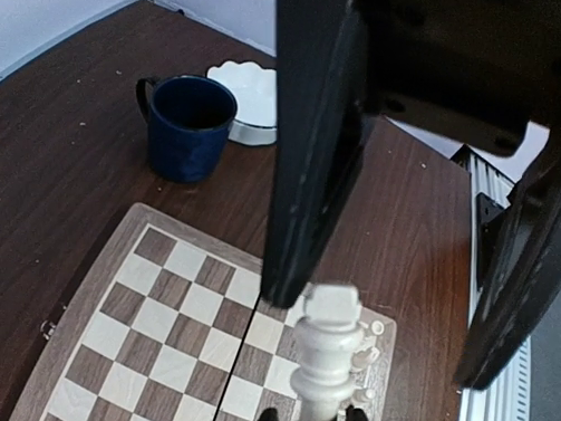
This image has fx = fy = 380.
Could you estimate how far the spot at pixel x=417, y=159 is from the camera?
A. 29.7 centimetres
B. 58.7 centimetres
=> B
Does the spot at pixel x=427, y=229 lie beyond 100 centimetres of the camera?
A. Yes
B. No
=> B
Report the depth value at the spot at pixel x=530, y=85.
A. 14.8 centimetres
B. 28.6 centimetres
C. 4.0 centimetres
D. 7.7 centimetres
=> D
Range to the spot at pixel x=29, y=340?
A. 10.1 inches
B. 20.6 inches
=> A
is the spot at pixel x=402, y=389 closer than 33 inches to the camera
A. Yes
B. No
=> A
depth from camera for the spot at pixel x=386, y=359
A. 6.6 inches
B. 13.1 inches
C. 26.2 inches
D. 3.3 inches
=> B
